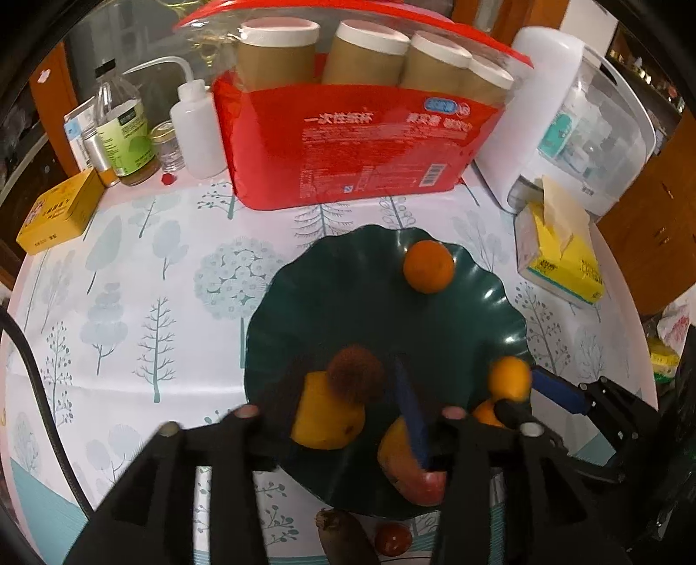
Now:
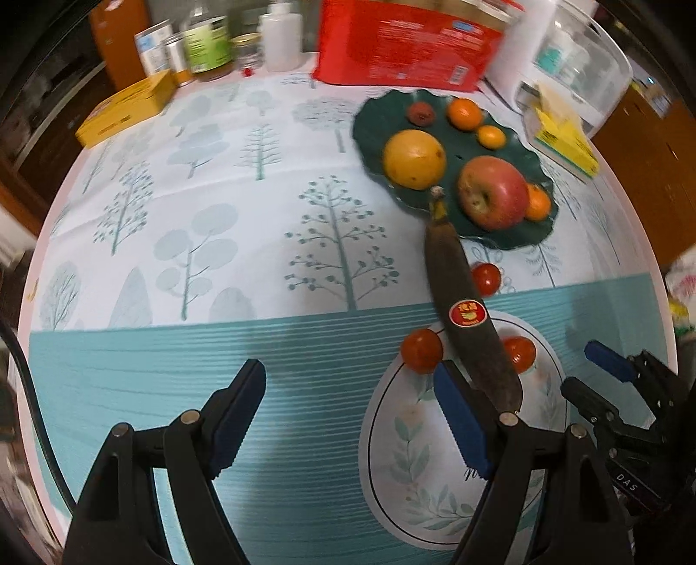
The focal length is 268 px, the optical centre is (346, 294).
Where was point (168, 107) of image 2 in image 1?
[89, 226]
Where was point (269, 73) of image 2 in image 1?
[191, 179]
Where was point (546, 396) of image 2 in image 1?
out of view
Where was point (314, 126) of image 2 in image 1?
[215, 310]
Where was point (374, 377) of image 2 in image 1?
out of view
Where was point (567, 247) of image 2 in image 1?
hidden
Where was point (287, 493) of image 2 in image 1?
out of view
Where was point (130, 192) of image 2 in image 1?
[56, 363]
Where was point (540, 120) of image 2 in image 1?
[538, 242]
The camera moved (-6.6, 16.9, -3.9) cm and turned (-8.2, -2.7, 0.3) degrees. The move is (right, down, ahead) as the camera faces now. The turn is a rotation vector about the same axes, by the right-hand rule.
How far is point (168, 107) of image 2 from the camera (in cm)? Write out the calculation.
Same point in image 1: (89, 226)
Lens distortion: too large to triangulate
Depth by eye ≈ 27.0 cm
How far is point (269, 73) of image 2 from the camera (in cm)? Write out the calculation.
Same point in image 1: (191, 179)
Lens distortion: too large to triangulate
Depth by eye ≈ 30.5 cm
